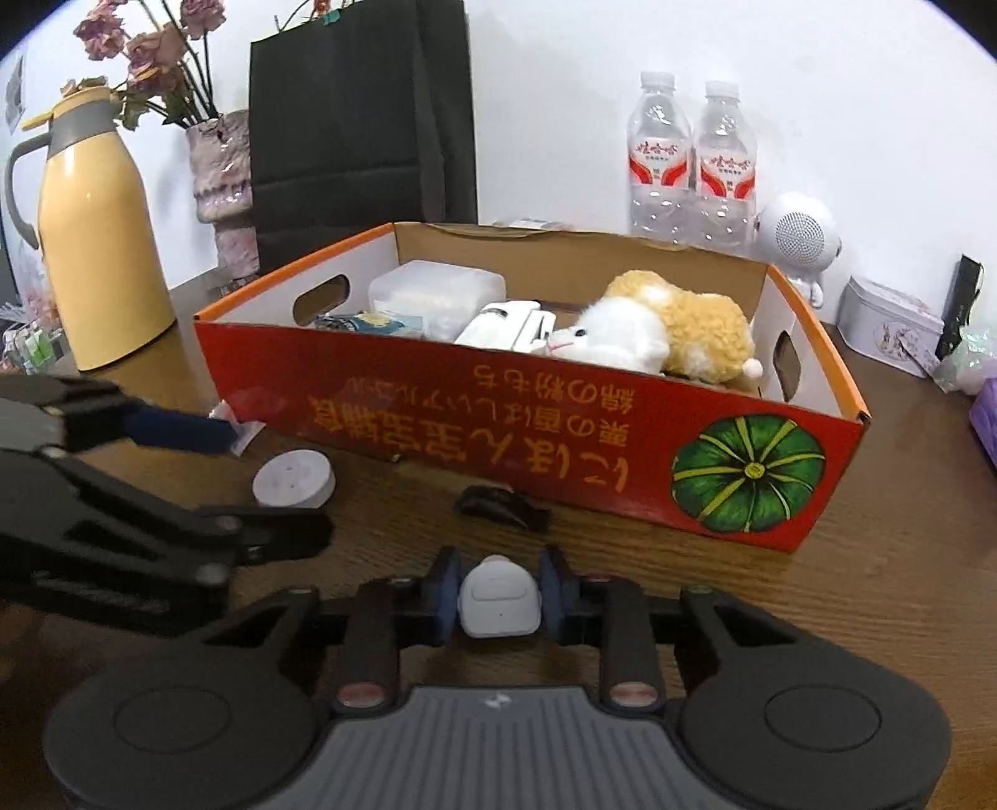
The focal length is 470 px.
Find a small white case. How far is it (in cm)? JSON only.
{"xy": [499, 599], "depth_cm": 12.2}
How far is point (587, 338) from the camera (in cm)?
23.3
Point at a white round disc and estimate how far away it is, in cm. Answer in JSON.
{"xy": [293, 480], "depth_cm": 20.0}
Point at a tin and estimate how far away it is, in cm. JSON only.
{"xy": [885, 324], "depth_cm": 31.0}
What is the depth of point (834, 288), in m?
0.378
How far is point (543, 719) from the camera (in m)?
0.052
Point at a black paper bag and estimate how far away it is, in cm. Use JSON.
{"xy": [362, 113], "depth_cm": 34.7}
